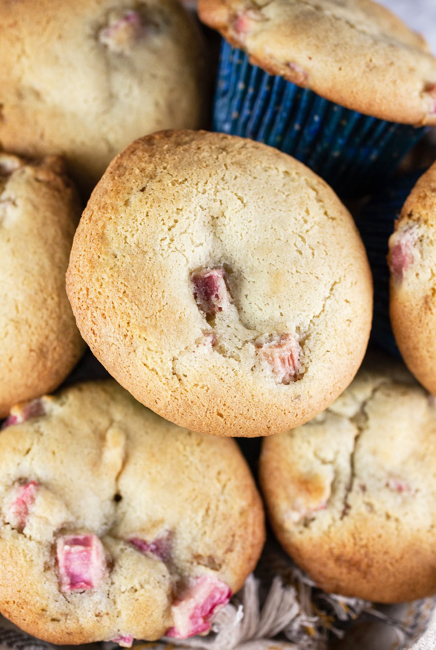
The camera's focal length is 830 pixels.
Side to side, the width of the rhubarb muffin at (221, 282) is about 0.077 m.
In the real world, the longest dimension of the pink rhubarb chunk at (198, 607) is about 0.019 m.
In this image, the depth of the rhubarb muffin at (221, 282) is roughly 0.194 m.
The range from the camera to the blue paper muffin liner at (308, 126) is 0.236 m.
